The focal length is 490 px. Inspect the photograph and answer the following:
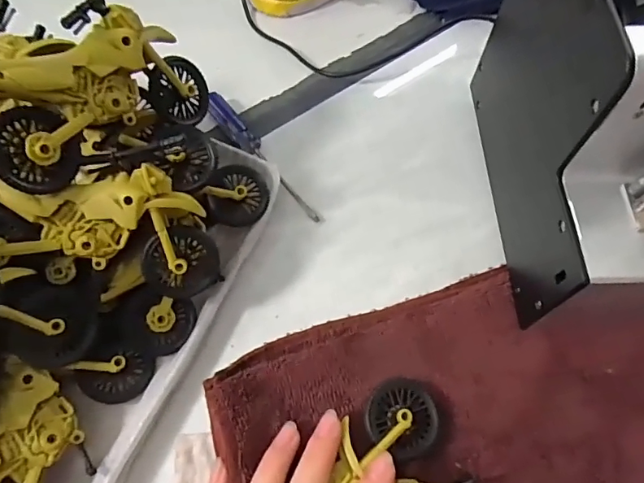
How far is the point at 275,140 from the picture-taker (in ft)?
1.11

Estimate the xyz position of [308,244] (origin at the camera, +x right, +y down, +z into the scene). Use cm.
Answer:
(-0.8, 0.2, 31.1)

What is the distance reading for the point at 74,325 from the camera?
245mm

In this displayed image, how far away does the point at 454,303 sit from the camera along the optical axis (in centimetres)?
27.9

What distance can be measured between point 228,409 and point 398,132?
210 mm

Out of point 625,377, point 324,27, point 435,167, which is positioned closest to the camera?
point 625,377

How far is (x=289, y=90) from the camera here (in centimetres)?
36.2

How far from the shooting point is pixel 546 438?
0.828 ft

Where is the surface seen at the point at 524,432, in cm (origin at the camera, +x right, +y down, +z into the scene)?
(10.5, 9.9, 25.4)

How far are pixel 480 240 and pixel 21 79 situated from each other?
25.4 cm

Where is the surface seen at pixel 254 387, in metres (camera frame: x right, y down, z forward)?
(-0.035, 0.075, 0.251)

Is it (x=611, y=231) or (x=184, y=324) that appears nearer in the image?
(x=611, y=231)

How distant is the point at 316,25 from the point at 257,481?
32.6 cm

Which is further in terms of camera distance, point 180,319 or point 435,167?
point 435,167

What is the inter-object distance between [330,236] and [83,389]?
0.531 ft

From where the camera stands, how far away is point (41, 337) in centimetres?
23.4

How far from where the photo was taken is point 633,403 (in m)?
0.26

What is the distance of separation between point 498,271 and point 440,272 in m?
0.03

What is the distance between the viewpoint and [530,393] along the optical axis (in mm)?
260

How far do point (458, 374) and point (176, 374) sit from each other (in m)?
0.15

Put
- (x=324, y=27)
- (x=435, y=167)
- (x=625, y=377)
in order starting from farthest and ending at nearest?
1. (x=324, y=27)
2. (x=435, y=167)
3. (x=625, y=377)

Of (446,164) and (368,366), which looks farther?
(446,164)

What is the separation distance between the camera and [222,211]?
0.29 m
